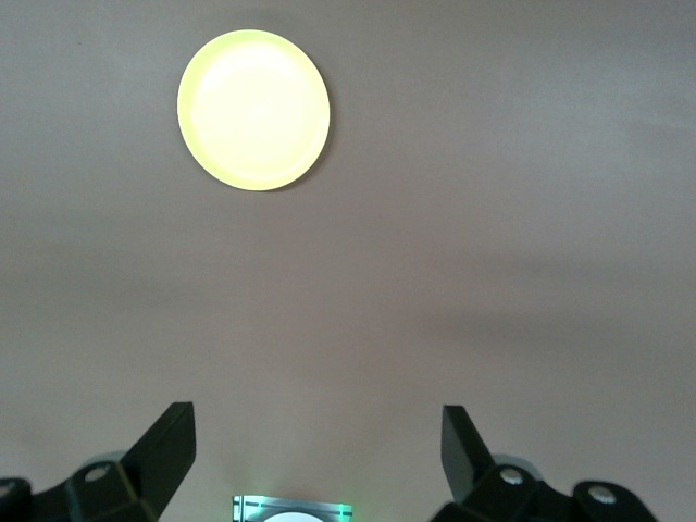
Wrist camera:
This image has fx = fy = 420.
the yellow plate depth: 20.4 in
breadth of the yellow plate: 7.3 in
